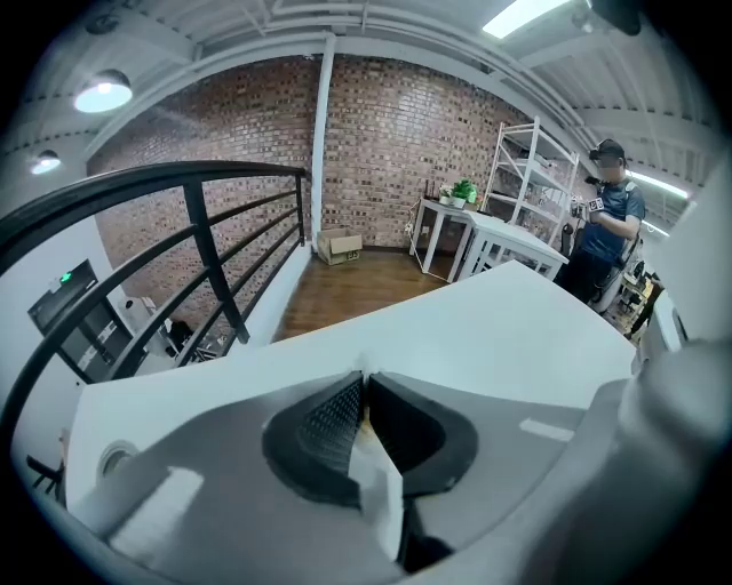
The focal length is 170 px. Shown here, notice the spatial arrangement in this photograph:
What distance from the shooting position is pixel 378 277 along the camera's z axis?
1.77 meters

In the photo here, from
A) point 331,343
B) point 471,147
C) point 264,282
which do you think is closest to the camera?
point 331,343

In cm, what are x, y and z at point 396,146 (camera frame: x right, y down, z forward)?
(34.5, -157.8, 158.1)

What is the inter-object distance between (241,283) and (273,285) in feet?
1.56

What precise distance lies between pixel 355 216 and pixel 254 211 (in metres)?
1.27

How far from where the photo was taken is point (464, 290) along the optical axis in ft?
0.75

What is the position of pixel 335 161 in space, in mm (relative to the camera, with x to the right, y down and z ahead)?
(-322, -1405, 1638)

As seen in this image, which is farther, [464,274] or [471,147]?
[471,147]

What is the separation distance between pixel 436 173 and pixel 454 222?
0.68 metres

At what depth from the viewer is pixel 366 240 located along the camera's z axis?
2.20m

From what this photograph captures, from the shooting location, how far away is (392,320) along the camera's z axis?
0.17 metres

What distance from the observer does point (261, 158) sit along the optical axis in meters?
1.51

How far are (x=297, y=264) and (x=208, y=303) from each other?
94.66 inches

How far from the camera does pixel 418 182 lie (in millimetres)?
1812

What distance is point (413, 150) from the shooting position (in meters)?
1.60

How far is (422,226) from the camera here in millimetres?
2082

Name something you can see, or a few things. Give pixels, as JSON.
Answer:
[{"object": "standing person", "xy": [604, 223]}, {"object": "tissue", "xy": [380, 489]}]

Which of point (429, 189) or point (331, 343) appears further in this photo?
point (429, 189)
